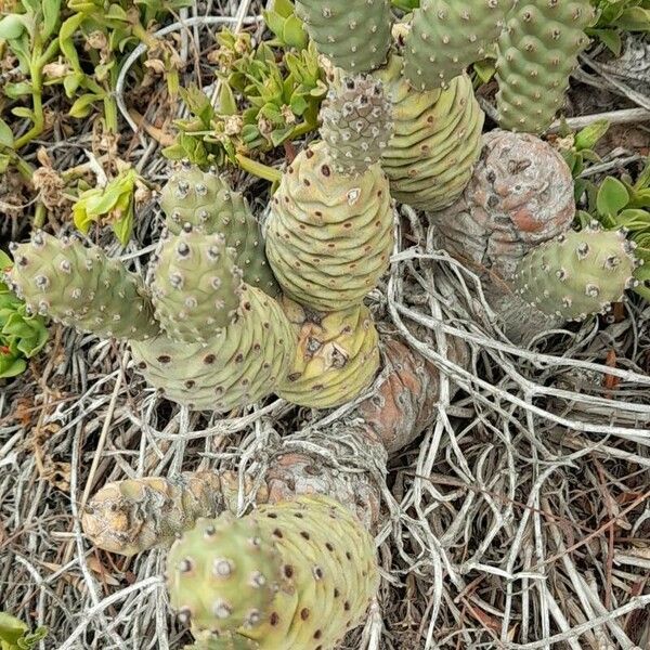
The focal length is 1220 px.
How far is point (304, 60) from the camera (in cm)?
44.8
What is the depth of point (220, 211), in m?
0.362
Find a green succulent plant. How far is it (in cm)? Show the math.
Location: (252, 107)
Edge pixels: (177, 159), (317, 60)
Size in the image = sqrt((317 - 177)^2 + (159 - 60)^2) = 171 px
True size ≈ 6.6 cm
Depth = focal length * true size / size in the image = 1220 * 6.6 / 171 = 47.1 cm
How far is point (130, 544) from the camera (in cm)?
34.3
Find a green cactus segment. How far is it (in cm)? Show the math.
Location: (276, 575)
Edge pixels: (168, 584), (376, 567)
Size in the image = sqrt((376 - 168)^2 + (584 - 567)^2) = 209 px
True size ≈ 5.1 cm
Depth = focal length * true size / size in the image = 1220 * 5.1 / 209 = 29.8 cm
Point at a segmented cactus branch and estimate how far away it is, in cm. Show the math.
Location: (287, 469)
Edge pixels: (92, 541), (466, 362)
Size in the image = sqrt((466 - 92)^2 + (541 - 362)^2) = 415 px
True size ≈ 13.2 cm
Depth = focal length * true size / size in the image = 1220 * 13.2 / 415 = 38.8 cm
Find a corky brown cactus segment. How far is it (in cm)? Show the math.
Location: (508, 204)
Edge pixels: (463, 260), (553, 148)
Size in the image = sqrt((553 - 463)^2 + (260 - 148)^2) = 144 px
True size ≈ 4.8 cm
Depth = focal length * true size / size in the image = 1220 * 4.8 / 144 = 40.7 cm
